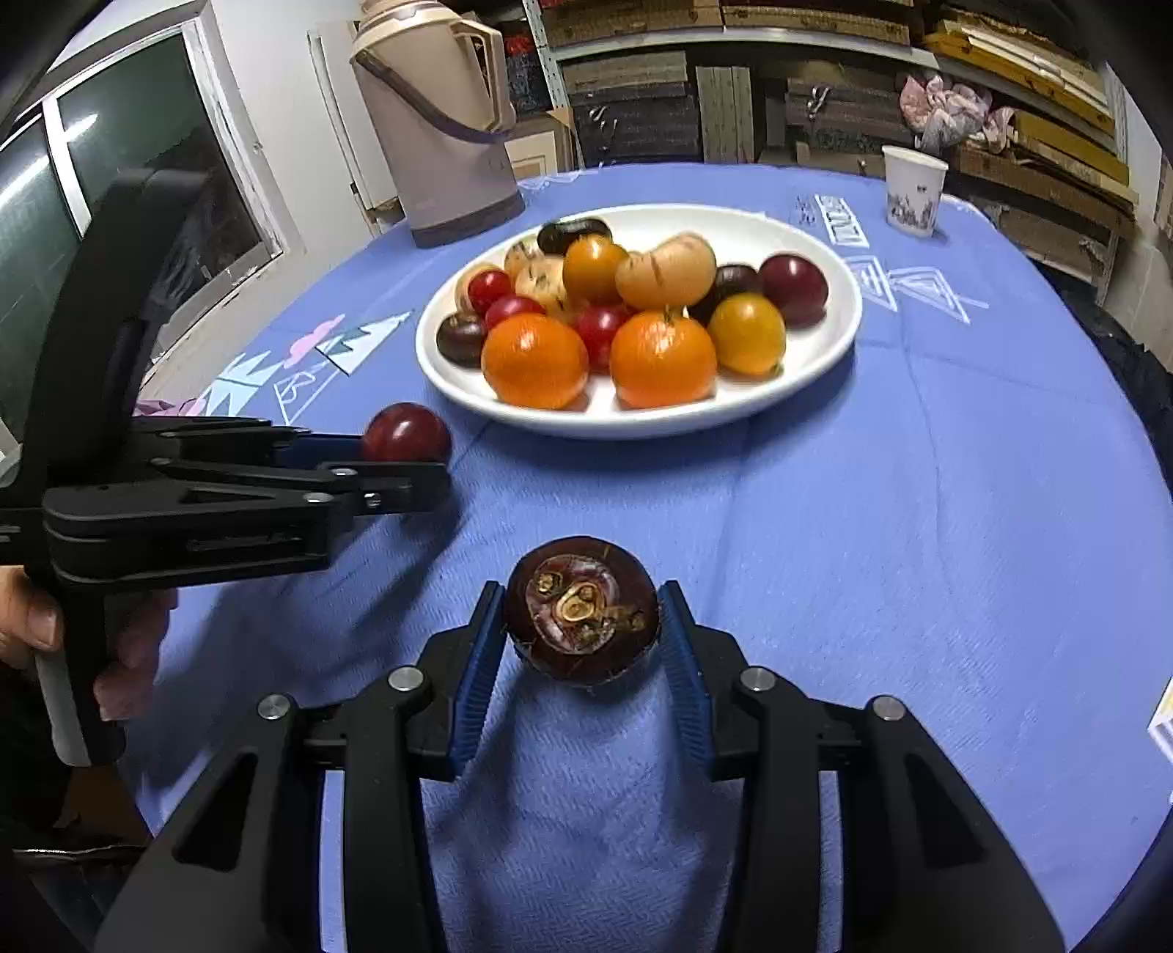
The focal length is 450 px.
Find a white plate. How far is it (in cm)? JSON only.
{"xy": [739, 236], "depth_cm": 28.0}
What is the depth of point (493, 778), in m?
0.118
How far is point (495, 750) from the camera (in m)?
0.124
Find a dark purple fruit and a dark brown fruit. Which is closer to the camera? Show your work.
Dark purple fruit: pixel (462, 332), depth ≈ 23.1 cm
Dark brown fruit: pixel (580, 600), depth ≈ 10.8 cm
Depths: 10.8 < 23.1
Closer to the camera: dark brown fruit
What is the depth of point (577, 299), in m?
0.216
